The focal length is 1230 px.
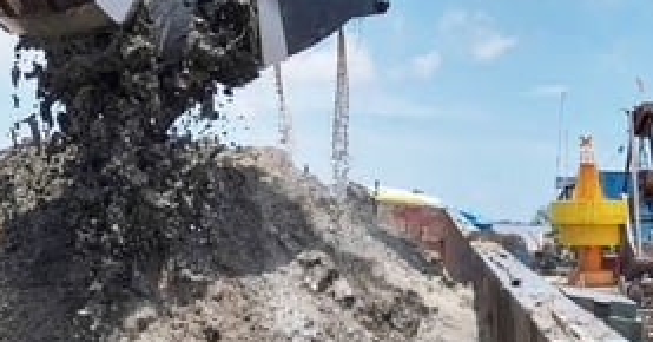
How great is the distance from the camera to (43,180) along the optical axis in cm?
592

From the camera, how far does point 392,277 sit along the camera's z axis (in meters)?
6.37

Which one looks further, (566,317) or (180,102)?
(180,102)

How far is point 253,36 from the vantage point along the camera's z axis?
214 inches

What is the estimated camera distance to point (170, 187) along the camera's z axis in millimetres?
5271

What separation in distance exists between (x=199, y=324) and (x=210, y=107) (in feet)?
3.39

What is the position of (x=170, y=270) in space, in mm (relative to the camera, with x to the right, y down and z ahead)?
(-669, 425, 5271)

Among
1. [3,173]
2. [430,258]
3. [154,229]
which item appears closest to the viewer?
[154,229]

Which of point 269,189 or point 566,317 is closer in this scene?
point 566,317

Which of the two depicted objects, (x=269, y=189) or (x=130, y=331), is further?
(x=269, y=189)

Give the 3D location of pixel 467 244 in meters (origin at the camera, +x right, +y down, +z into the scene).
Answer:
(0.88, 0.46, 7.82)

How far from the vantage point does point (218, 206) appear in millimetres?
5773

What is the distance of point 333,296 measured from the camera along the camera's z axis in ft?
18.3

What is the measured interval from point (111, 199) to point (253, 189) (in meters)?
1.28

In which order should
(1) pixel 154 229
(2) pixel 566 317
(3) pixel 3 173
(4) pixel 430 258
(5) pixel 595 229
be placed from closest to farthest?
(2) pixel 566 317 < (1) pixel 154 229 < (3) pixel 3 173 < (4) pixel 430 258 < (5) pixel 595 229

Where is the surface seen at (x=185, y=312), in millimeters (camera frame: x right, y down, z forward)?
(-587, 586, 5093)

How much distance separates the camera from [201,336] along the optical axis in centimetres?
499

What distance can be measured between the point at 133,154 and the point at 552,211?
9703 millimetres

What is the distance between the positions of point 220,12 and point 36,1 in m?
0.84

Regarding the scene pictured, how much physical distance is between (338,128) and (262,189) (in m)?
0.59

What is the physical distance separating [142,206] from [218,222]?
60 cm

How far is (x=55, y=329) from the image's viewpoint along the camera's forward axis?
493cm

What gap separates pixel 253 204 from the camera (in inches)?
240
